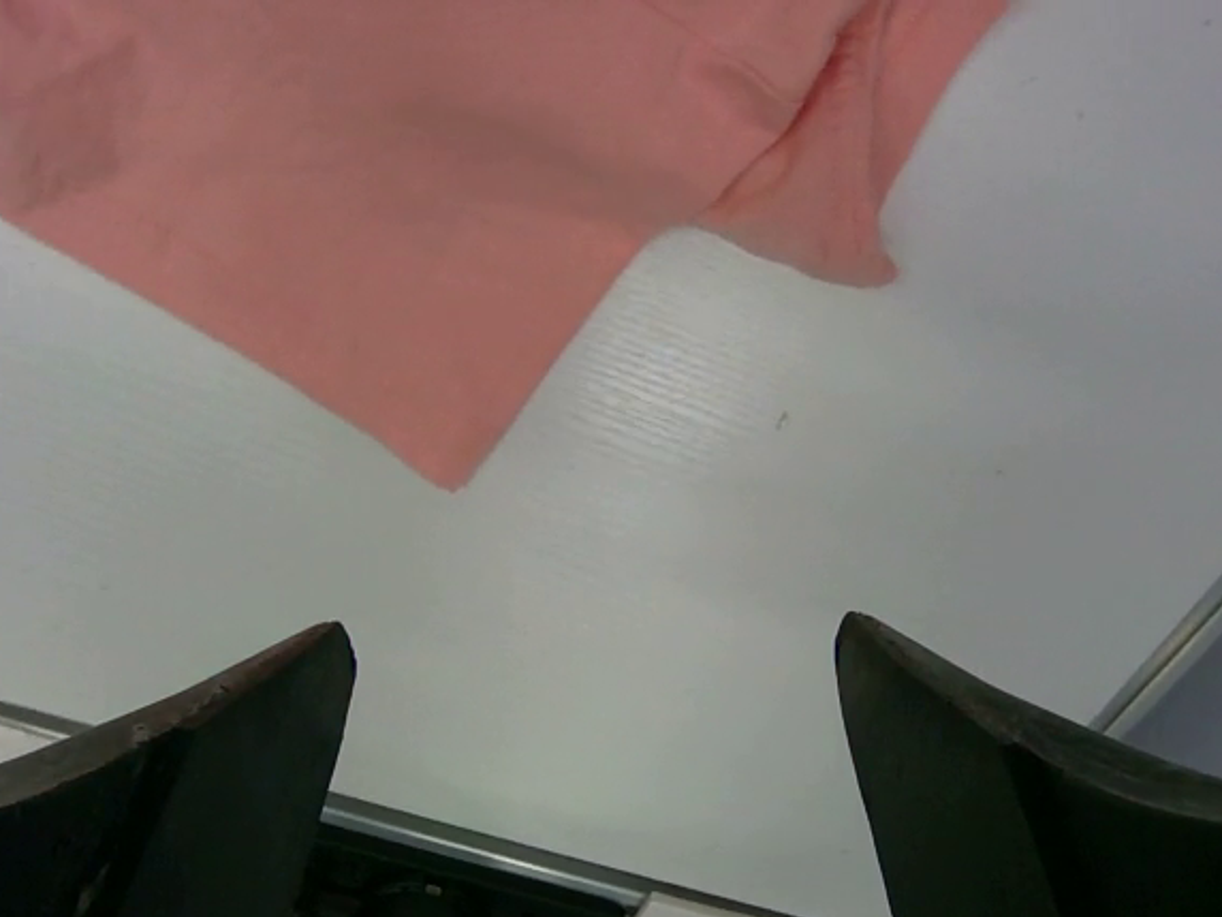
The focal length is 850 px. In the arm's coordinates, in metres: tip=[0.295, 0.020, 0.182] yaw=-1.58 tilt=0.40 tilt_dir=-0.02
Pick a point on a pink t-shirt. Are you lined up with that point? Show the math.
Pink t-shirt: at (392, 197)
Going straight down, the gripper lands at: (605, 367)
Error right in the image ≈ -0.065 m
Error up in the image ≈ 0.056 m
Image right, in the arm's axes = (cos(yaw), sin(yaw)) = (cos(-1.58), sin(-1.58)) = (-0.009, -1.000)
Image up, in the arm's axes = (-sin(yaw), cos(yaw)) = (1.000, -0.009)
Move = error right × image right + error up × image up = -0.065 × (-0.009, -1.000) + 0.056 × (1.000, -0.009) = (0.057, 0.064) m
New position = tip + move = (0.295, 0.020) + (0.057, 0.064) = (0.352, 0.084) m
Length of the move = √(0.057² + 0.064²) = 0.086 m
Lined up (within 0.02 m)? 0.086 ≥ 0.02, so no
